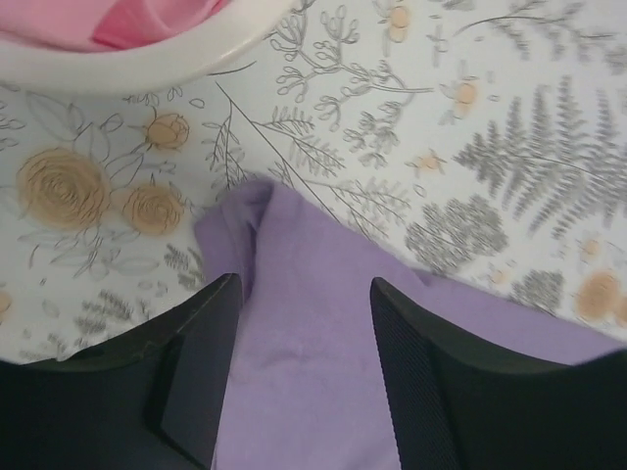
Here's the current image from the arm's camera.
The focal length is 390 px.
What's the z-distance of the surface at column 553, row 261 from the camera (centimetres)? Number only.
26.7
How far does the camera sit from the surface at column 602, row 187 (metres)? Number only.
0.262
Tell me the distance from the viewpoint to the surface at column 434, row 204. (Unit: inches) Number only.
9.1
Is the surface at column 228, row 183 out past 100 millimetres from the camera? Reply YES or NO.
YES
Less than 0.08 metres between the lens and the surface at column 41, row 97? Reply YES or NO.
NO
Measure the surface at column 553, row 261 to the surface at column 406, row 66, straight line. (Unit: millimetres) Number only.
173
